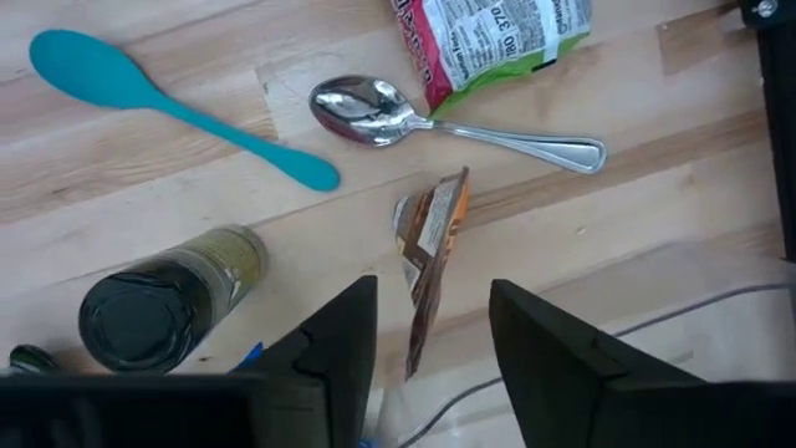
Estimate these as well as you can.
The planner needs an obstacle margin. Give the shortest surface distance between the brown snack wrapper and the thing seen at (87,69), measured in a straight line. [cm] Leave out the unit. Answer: 4
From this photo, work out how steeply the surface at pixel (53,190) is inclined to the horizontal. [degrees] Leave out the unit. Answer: 0
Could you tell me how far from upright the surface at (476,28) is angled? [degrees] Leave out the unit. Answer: 88
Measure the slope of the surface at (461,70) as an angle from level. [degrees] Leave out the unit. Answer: 36
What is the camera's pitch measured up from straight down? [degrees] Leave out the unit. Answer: 10
